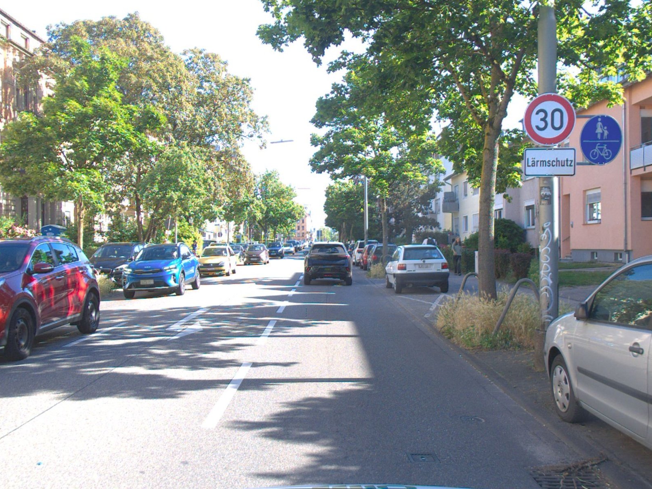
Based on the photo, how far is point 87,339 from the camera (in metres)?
10.7

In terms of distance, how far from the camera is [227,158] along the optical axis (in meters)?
45.6

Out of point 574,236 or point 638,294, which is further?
point 574,236

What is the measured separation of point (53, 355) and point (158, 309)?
246 inches

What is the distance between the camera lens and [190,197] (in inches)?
1322

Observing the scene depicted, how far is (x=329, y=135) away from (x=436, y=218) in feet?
167

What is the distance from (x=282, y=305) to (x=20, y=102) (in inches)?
1322

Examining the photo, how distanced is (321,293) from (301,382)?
1242cm

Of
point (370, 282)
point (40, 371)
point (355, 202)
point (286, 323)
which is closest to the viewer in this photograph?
point (40, 371)

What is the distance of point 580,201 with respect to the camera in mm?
34760

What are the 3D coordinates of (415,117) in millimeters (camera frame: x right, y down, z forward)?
(1891, -2563, 13954)

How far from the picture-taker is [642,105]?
2912 centimetres

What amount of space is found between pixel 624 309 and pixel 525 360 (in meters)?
3.67

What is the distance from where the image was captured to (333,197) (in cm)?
7804

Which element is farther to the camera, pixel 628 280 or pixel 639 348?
pixel 628 280

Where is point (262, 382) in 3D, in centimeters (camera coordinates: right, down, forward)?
(-70, 143, 720)

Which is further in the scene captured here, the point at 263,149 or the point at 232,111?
the point at 263,149

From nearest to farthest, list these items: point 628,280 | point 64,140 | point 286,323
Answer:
point 628,280, point 286,323, point 64,140

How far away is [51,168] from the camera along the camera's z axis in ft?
69.5

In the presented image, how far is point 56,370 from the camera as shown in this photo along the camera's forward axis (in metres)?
7.84

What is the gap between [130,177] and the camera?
4231 cm

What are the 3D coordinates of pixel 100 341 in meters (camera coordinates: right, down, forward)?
(-3.51, 1.44, 10.28)

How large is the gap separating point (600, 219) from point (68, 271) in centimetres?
2815
